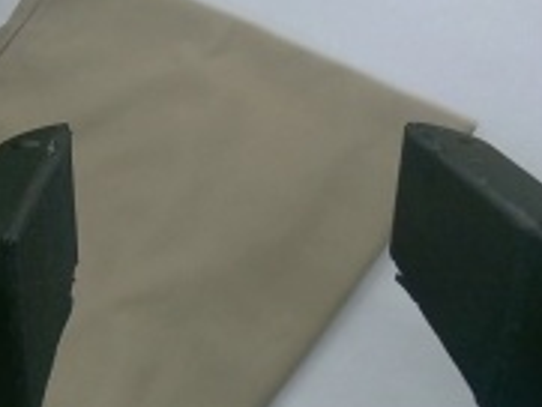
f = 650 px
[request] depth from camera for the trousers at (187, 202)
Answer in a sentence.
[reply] From the viewpoint of this photo, the trousers at (187, 202) is 9 in away.
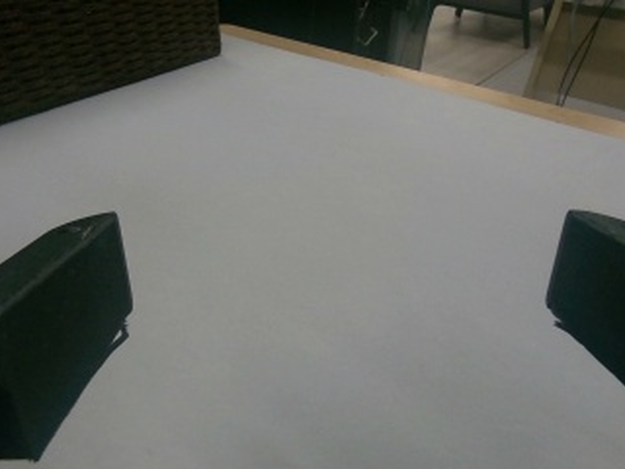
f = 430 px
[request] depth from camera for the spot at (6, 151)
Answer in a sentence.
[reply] From the viewpoint of this photo, the spot at (6, 151) is 14 in away.
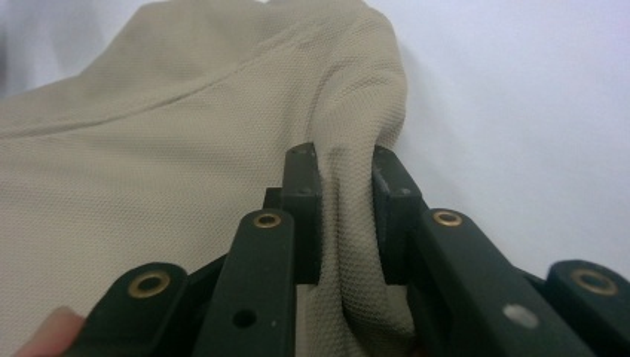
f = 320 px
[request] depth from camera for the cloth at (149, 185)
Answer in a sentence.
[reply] From the viewpoint of this photo, the cloth at (149, 185) is 5 in away.
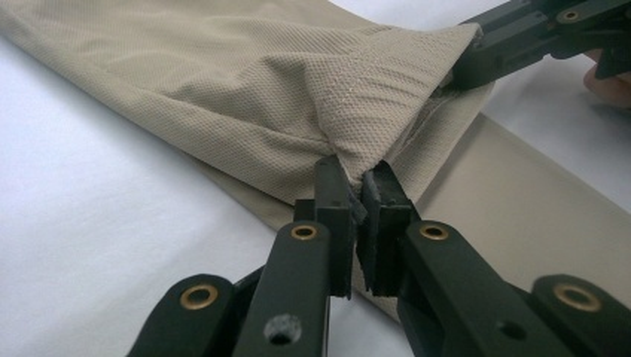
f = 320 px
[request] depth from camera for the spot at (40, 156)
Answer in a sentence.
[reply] From the viewpoint of this photo, the spot at (40, 156) is 5 in away.
